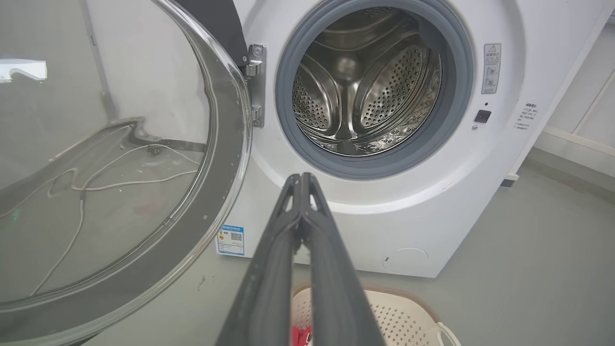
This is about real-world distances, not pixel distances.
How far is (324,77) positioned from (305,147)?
37.8cm

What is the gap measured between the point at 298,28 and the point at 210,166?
0.837 feet

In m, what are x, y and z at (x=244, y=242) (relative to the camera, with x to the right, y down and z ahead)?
(-0.156, 0.194, 0.601)

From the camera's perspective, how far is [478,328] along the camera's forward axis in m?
0.570

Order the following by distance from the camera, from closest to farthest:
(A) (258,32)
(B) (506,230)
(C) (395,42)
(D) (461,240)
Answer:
1. (A) (258,32)
2. (D) (461,240)
3. (C) (395,42)
4. (B) (506,230)

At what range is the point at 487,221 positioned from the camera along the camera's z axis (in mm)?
930

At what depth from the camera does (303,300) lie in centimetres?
45.8

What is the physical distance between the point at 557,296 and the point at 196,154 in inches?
41.43

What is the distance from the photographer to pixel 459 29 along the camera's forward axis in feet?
1.158

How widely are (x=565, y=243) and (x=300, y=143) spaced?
1.145 metres

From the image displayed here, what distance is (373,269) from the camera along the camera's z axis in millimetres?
639

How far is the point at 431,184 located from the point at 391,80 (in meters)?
0.401

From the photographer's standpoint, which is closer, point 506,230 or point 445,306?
point 445,306

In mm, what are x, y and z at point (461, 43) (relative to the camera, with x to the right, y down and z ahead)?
(246, -194, 364)

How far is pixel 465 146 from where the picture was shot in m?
0.455

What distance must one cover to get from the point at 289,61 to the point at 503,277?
0.886 m

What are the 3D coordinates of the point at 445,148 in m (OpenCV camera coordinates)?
(0.274, -0.036, 0.460)

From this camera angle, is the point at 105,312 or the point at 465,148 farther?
the point at 465,148

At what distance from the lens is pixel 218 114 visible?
0.277 meters

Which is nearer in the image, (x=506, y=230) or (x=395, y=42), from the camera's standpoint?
(x=395, y=42)

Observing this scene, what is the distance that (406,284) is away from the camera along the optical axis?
25.78 inches

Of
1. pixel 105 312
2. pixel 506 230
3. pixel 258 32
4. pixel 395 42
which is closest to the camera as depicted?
pixel 105 312

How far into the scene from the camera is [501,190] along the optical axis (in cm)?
113.2
